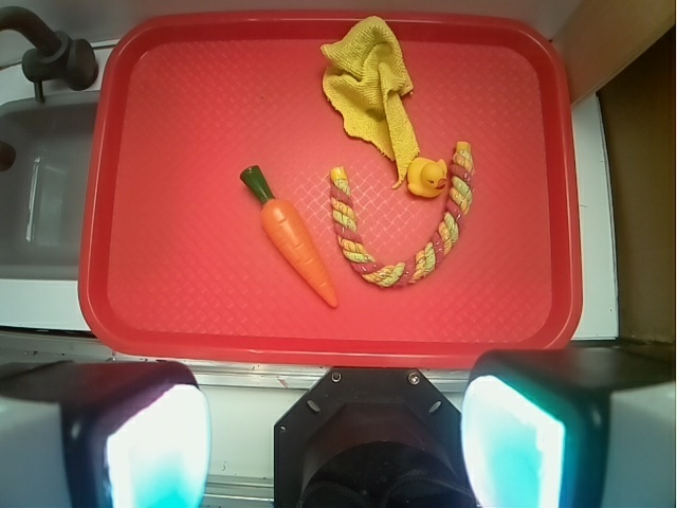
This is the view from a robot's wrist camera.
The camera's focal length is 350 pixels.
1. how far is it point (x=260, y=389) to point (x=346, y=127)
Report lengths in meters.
About 0.232 m
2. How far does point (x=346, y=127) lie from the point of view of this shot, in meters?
About 0.297 m
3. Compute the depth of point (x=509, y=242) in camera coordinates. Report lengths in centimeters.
About 28.9 cm
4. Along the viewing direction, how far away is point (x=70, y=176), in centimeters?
About 31.2 cm
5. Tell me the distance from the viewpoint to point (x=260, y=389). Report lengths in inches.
About 11.2 in
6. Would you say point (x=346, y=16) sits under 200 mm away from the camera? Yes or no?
No
